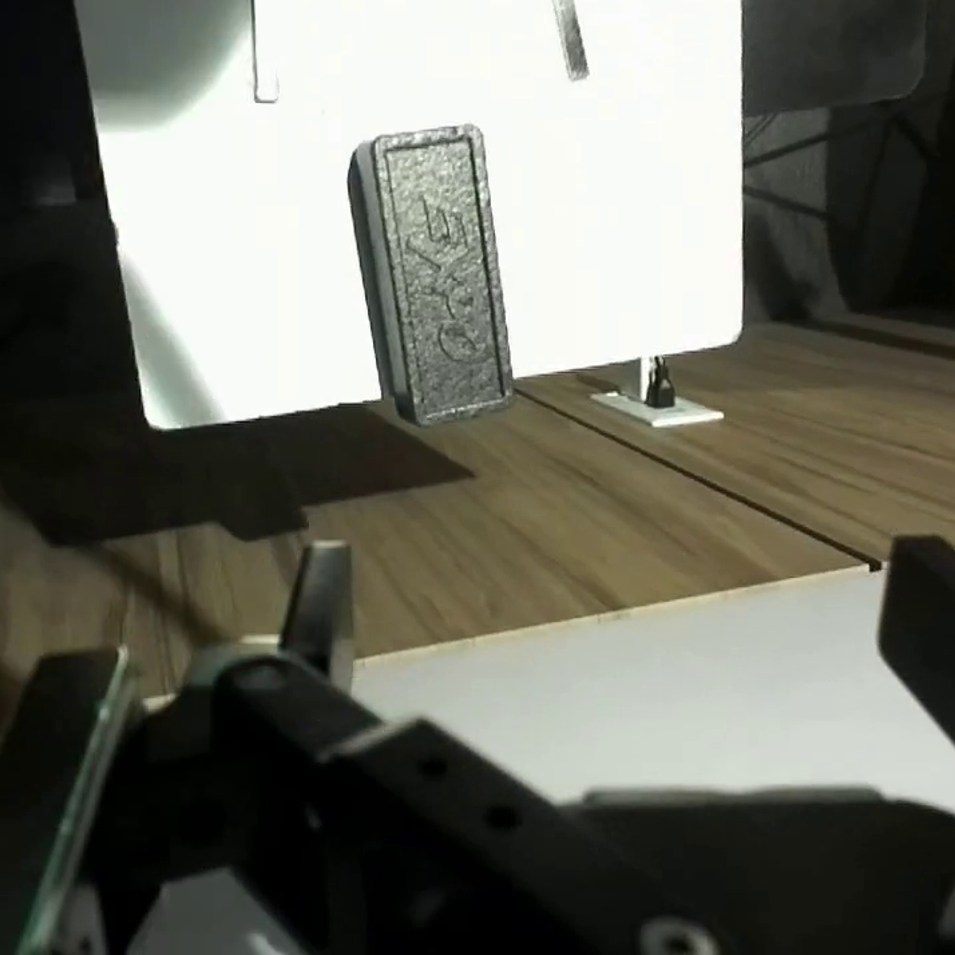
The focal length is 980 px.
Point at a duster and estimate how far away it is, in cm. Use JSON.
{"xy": [440, 281], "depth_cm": 42.1}
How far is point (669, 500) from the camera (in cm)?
75.1
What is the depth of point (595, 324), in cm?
46.5
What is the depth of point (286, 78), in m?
0.411
